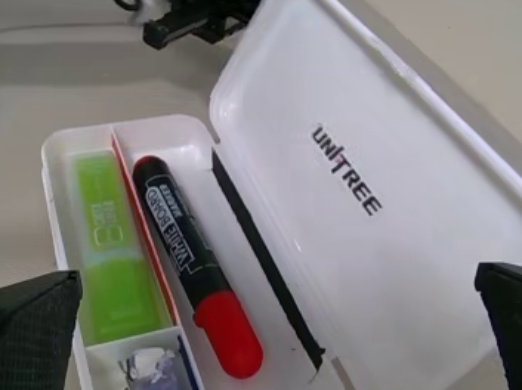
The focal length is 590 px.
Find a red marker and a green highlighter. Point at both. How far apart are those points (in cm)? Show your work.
Red marker: pixel (218, 309), depth ≈ 23.7 cm
Green highlighter: pixel (121, 306), depth ≈ 23.3 cm
Offset across the image ≈ 3.8 cm
Depth offset = 23.7 − 23.3 = 0.4 cm
Straight-line distance = √(offset across the image² + depth offset²) = √(3.8² + 0.4²) = 3.8 cm
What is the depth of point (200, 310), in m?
0.239
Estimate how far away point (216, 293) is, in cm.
24.1
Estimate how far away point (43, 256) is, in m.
0.268
